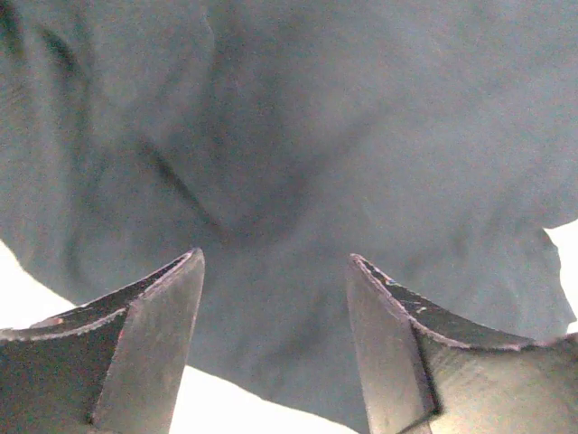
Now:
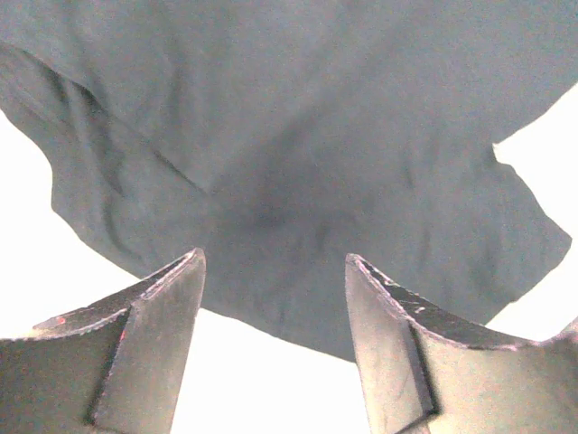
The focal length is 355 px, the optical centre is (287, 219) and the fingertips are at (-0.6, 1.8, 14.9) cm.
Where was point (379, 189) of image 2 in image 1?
[428, 255]
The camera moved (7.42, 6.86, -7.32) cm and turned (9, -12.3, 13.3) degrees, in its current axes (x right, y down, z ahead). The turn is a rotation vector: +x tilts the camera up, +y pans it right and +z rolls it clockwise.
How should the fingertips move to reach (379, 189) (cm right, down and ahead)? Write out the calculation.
Same point in image 1: (428, 255)
Lens distortion: small
Corrected for the turn = (428, 255) rotated by (-9, 12.3, -13.3) degrees = (543, 272)
Disparity in x = 543 - 379 = 164 px
Pixels from centre = 543 - 287 = 256 px
Depth = (focal length × move right - pixels from centre × move ahead) / disparity = (355 × 7.42 - 256 × (-7.32)) / 164 = (2634.1 - (-1873.92)) / 164 = 4508.02 / 164 = 27.5 cm
Right of the camera = (x - centre x) × depth / focal length = (379 - 287) × 27.5 / 355 = 7.1 cm
Down from the camera = (y - centre y) × depth / focal length = (189 - 219) × 27.5 / 355 = -2.3 cm
From the fingertips = (right, down, depth) - fingertips = (7.1, -2.3, 27.5) - (-0.6, 1.8, 14.9) = (7.7, -4.1, 12.6) cm
Is that point where the fingertips would close? no
